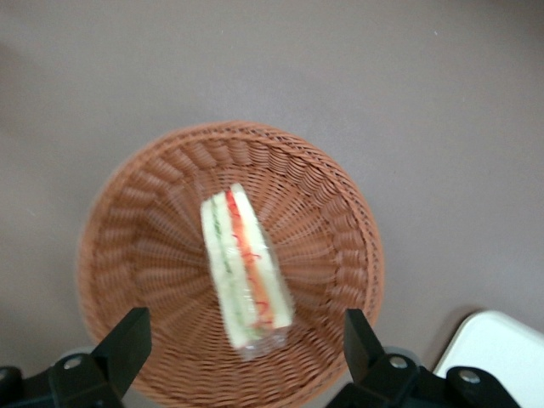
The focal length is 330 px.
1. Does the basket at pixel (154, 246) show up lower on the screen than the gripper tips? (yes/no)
No.
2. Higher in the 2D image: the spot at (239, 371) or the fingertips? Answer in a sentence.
The fingertips are higher in the 2D image.
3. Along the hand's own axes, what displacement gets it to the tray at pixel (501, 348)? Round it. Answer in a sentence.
In the end effector's own frame, reaching the tray at pixel (501, 348) takes a move of 28 centimetres right, 15 centimetres down and 20 centimetres forward.
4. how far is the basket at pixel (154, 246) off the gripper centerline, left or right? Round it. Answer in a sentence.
The lateral shift required before the jaws line up with the basket at pixel (154, 246) is 12 centimetres left.
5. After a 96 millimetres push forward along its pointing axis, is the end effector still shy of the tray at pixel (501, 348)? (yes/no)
Yes.
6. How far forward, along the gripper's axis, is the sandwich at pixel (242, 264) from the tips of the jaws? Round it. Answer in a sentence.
The approach depth from the fingertips to the sandwich at pixel (242, 264) is about 10 centimetres.
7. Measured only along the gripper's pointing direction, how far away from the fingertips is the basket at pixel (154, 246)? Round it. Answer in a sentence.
The remaining forward travel before the fingers are even with the basket at pixel (154, 246) is 19 centimetres.
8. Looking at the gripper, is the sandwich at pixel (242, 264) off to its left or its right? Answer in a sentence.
The sandwich at pixel (242, 264) lies to the gripper's left.
